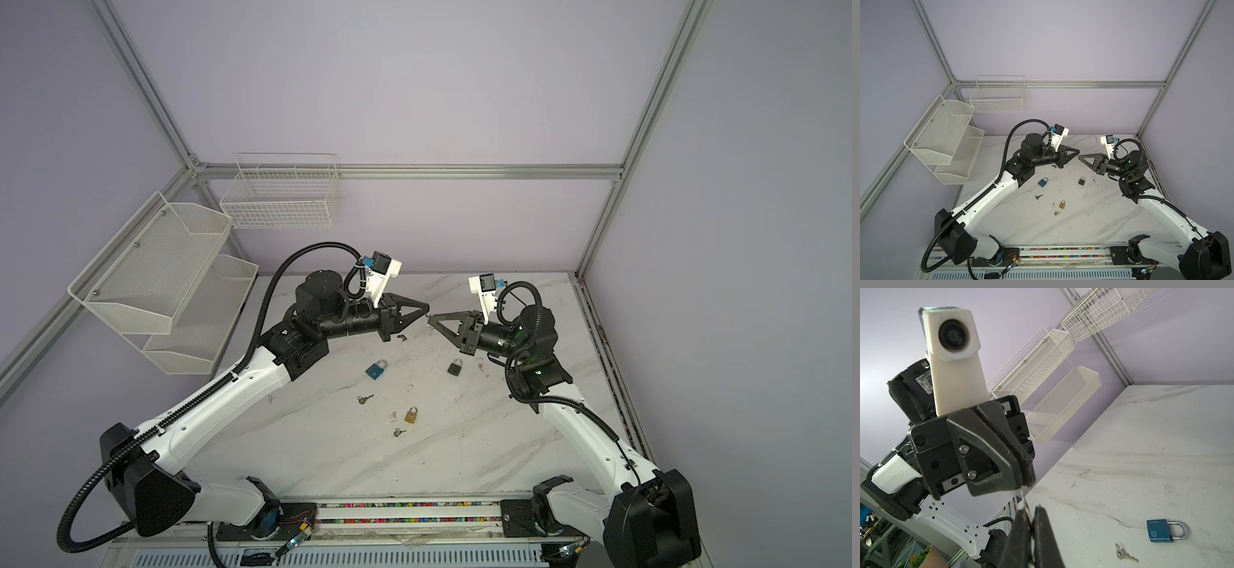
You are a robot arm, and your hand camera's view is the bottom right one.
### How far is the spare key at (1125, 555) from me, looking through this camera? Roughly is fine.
0.39 m

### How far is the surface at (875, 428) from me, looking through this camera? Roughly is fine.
0.59 m

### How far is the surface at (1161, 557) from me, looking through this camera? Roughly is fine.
0.35 m

